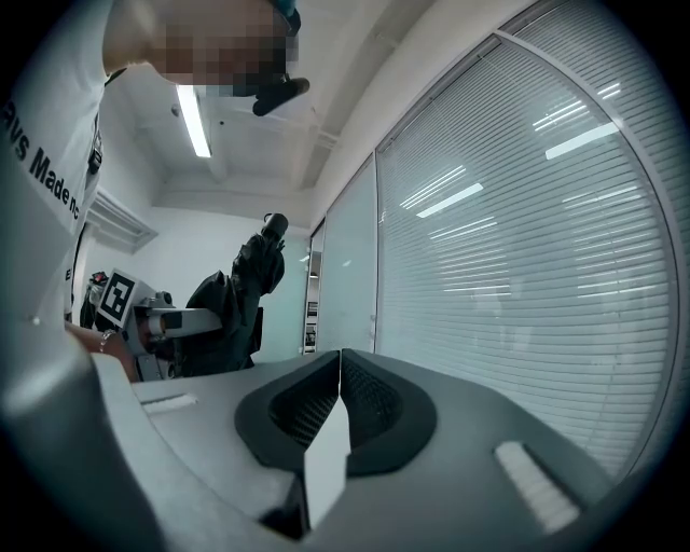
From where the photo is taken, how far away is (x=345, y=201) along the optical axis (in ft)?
5.145

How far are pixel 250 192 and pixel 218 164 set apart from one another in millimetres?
830

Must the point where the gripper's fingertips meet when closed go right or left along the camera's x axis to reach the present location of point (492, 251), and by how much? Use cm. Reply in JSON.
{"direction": "right", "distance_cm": 45.2}

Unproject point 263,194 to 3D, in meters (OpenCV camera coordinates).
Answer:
(-1.628, -1.599, 2.917)

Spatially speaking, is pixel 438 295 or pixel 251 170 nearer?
pixel 438 295

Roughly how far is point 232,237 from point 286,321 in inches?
71.46

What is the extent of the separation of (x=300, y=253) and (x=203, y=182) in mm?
2609

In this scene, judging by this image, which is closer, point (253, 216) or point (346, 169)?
point (346, 169)

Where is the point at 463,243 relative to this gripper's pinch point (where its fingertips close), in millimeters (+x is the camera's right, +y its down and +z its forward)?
(415, -157, 373)

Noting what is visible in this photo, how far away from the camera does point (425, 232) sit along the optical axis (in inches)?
25.03

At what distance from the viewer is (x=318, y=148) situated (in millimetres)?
2366

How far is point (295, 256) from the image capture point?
2955mm

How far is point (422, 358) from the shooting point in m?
0.554

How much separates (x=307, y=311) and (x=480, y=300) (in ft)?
8.673

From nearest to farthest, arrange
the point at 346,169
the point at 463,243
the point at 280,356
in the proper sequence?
the point at 463,243, the point at 346,169, the point at 280,356

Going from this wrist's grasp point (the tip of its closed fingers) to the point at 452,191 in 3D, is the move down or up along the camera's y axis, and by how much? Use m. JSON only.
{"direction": "up", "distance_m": 0.372}

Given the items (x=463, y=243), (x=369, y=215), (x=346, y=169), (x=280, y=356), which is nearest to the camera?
(x=463, y=243)

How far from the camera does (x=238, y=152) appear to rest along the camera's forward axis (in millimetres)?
2226

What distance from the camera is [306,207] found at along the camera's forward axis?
322.1 cm

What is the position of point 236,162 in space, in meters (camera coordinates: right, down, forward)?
(-2.068, -2.146, 2.438)

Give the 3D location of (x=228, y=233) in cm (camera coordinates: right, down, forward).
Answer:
(-211.9, -73.1, 256.6)

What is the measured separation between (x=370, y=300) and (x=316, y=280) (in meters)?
2.069

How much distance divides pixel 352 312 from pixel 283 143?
2913 millimetres

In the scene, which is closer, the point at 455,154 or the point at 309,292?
the point at 455,154

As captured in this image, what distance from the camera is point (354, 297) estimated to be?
112.3 centimetres

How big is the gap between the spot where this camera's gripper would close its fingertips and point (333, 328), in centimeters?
134.8

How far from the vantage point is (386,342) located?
29.41 inches
